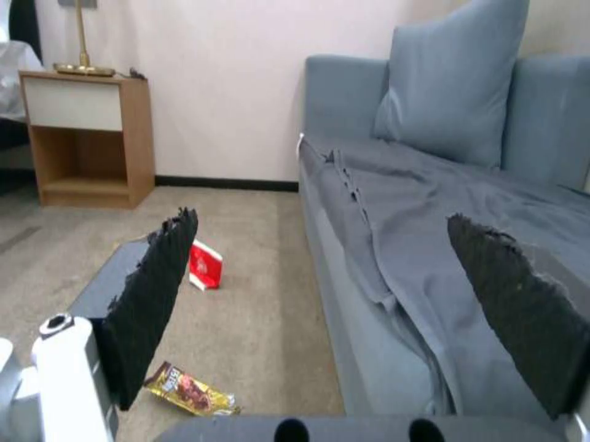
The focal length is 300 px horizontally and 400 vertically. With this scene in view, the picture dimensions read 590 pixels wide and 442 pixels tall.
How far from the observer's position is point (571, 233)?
0.558 meters

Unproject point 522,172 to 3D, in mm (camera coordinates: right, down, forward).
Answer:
(726, -118, 962)

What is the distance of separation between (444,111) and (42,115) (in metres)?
1.629

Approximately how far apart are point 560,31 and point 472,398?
1.210m

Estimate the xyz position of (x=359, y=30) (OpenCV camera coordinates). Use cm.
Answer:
(34.0, -77.6, 161.7)

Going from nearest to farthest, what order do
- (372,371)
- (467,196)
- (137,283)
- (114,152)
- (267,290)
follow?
1. (137,283)
2. (372,371)
3. (467,196)
4. (267,290)
5. (114,152)

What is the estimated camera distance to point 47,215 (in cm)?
128.3

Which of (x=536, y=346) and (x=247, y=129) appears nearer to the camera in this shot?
(x=536, y=346)

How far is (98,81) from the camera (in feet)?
4.111

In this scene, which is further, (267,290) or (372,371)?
(267,290)

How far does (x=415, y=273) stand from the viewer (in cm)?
38.4

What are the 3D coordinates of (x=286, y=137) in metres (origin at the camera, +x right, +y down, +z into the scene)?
(-0.058, -0.364, 1.723)

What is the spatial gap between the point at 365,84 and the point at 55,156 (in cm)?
152.8

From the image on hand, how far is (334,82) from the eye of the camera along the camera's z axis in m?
1.520

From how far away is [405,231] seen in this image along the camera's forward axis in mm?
507

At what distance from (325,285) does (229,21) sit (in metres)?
1.306

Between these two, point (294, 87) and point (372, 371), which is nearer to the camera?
point (372, 371)

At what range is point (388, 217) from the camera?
1.778 ft

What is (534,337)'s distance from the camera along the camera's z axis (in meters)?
0.082

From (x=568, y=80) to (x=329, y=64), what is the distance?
939 millimetres

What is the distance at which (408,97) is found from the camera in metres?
1.285

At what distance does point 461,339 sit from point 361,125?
133.9 cm

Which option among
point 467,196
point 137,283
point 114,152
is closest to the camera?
point 137,283
